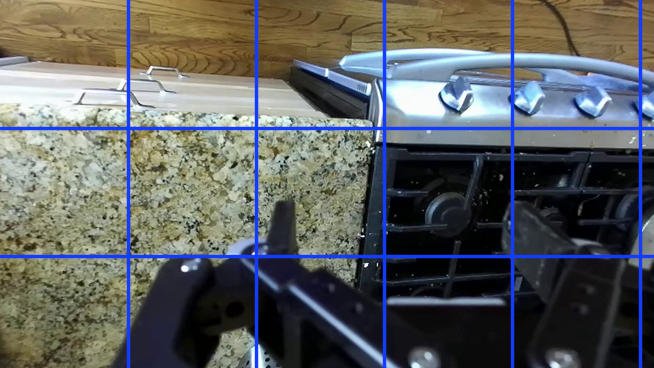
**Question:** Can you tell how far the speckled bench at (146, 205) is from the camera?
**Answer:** 547 mm

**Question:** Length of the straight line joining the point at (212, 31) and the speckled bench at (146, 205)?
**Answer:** 1011 mm

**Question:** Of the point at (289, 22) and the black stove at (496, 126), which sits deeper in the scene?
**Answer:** the point at (289, 22)

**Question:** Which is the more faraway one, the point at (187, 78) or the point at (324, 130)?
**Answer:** the point at (187, 78)

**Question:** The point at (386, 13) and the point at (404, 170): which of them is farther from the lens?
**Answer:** the point at (386, 13)

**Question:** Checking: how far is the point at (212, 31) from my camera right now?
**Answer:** 1370 mm

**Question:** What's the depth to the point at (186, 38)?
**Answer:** 1359 mm

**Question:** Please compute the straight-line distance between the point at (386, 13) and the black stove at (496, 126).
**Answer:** 1045 mm

